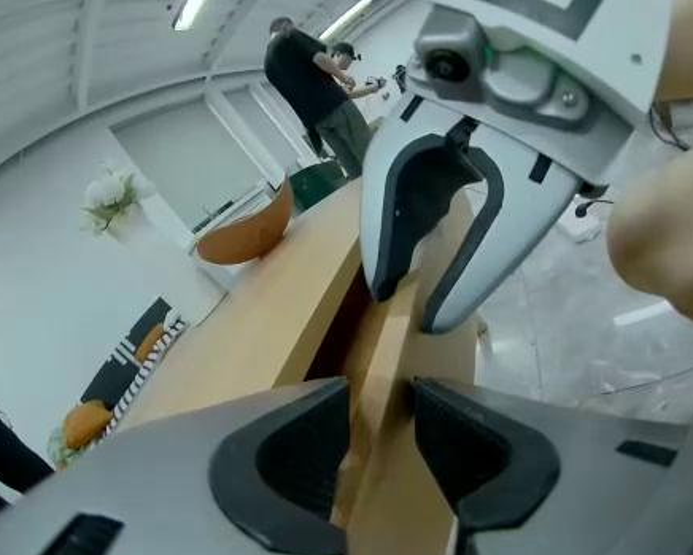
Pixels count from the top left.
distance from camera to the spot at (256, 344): 17.6 centimeters.
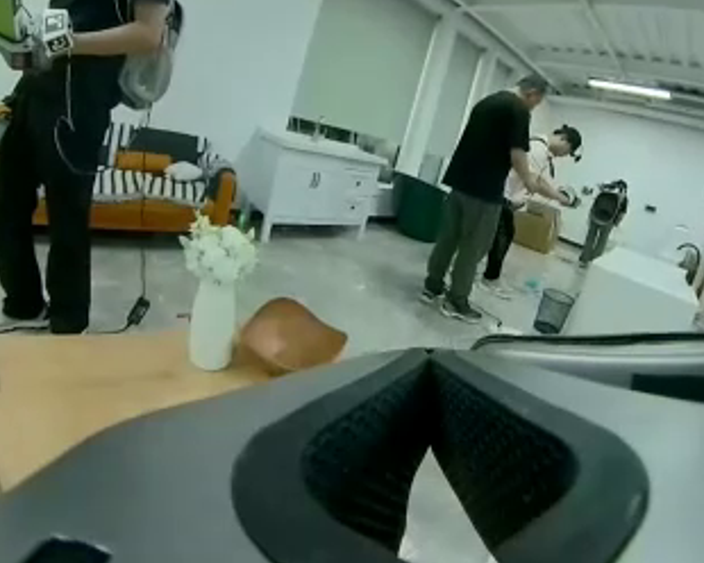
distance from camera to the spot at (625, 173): 389.4 centimeters.
